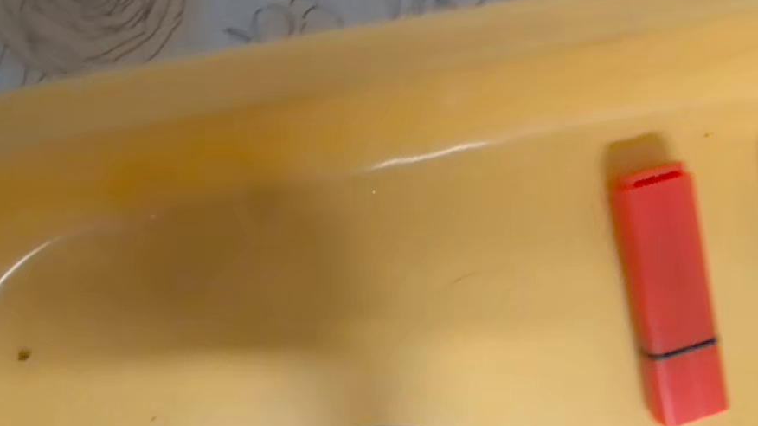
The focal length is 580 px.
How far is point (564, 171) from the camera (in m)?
0.126
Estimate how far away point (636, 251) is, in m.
0.125
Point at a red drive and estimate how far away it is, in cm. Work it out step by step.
Location: (657, 224)
Edges: (648, 170), (688, 421)
Size in the image = √((688 − 648)² + (421 − 170)²) = 254 px
True size ≈ 5.4 cm
Distance from the camera = focal length × true size / size in the image = 580 × 5.4 / 254 = 12.3 cm
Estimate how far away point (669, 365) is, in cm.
12.9
